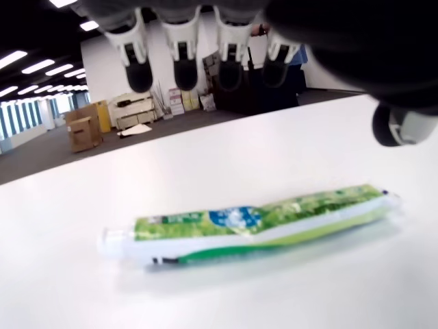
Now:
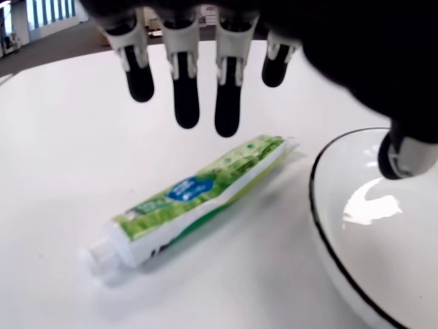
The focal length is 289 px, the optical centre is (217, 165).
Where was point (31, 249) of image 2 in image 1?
out of view
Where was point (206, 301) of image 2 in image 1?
out of view
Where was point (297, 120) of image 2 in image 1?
out of view
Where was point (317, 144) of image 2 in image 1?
out of view
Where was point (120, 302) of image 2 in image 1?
out of view
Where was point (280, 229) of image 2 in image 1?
out of view
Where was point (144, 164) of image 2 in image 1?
out of view
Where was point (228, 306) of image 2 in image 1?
out of view
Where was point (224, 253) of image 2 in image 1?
out of view
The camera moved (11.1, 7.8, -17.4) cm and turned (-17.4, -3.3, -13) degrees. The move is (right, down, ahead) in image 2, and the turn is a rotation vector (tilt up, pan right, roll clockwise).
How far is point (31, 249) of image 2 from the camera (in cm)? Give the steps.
Match in image 1: out of view, so can't triangulate
Estimated depth ≈ 14.1 cm
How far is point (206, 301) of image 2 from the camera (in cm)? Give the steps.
Match in image 1: out of view, so can't triangulate
Estimated depth ≈ 12.3 cm
